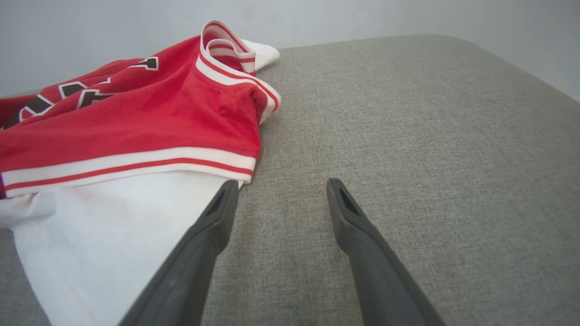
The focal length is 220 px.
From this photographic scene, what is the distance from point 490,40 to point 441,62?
402mm

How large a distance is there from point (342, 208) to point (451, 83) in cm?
21.2

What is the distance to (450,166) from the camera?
147 millimetres

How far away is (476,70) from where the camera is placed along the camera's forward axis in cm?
23.8

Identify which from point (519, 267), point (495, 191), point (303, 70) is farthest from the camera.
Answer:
point (303, 70)

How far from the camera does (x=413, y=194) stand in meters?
0.135

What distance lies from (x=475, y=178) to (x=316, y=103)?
12.8cm

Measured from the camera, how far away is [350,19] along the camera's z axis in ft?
1.508

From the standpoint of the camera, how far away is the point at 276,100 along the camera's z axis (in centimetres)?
16.0

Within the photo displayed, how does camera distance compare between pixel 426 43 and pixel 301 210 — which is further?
pixel 426 43

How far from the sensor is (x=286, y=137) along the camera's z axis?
0.171 metres

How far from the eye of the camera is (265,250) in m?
0.119

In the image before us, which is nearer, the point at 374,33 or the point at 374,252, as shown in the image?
the point at 374,252

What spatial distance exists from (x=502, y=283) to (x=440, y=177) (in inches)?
2.48

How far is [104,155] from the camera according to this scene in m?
0.145

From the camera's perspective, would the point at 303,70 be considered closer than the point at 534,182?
No

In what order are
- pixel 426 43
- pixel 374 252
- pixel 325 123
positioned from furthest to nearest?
pixel 426 43
pixel 325 123
pixel 374 252

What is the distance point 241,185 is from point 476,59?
0.314m

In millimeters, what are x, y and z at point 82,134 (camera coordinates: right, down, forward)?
(-141, -19, 146)

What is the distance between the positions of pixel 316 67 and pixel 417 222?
0.644 ft

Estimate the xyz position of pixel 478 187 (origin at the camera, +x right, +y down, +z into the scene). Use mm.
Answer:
(118, 16, 135)

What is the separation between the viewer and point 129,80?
0.193m

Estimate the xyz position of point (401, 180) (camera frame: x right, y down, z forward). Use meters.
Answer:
(0.072, 0.012, 0.141)
